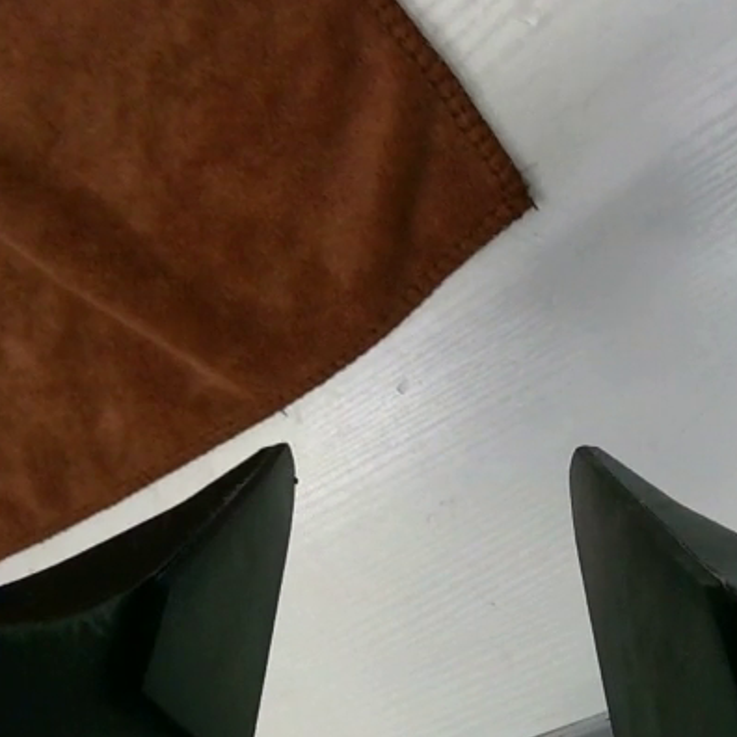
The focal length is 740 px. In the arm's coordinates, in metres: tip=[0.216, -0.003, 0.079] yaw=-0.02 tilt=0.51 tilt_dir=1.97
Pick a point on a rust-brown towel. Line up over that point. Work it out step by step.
Rust-brown towel: pixel (155, 164)
Where the gripper would land: (489, 337)
Error right in the image ~ -0.096 m
Error up in the image ~ 0.047 m
Image right, in the arm's axes = (cos(yaw), sin(yaw)) = (cos(-0.02), sin(-0.02)) = (1.000, -0.020)
Image up, in the arm's axes = (-sin(yaw), cos(yaw)) = (0.020, 1.000)
Move = error right * image right + error up * image up = -0.096 * (1.000, -0.020) + 0.047 * (0.020, 1.000) = (-0.095, 0.049) m
New position = tip + move = (0.216, -0.003) + (-0.095, 0.049) = (0.121, 0.046) m
Distance to move = sqrt((-0.095)**2 + 0.049**2) = 0.107 m
Lined up before moving (within 0.02 m)? 0.107 >= 0.02, so no
